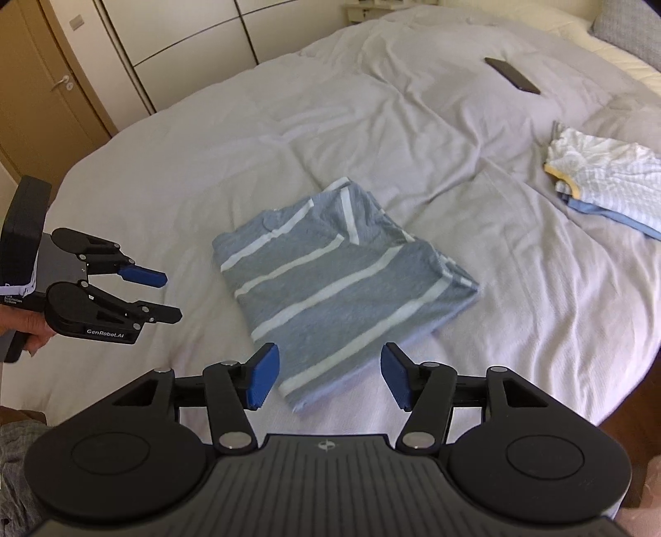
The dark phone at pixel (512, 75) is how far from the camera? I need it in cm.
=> 50.8
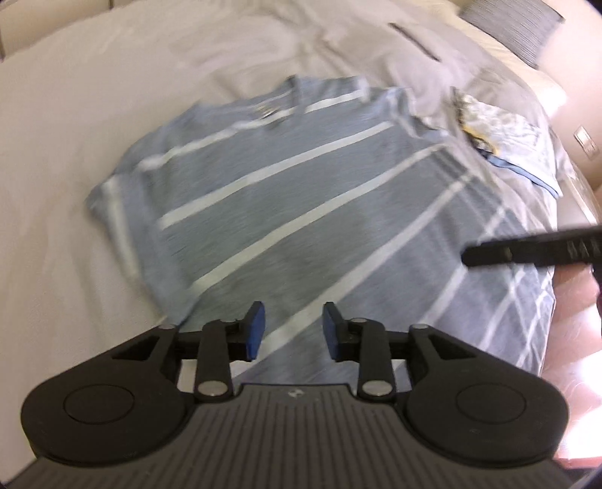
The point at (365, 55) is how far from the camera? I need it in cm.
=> 50.8
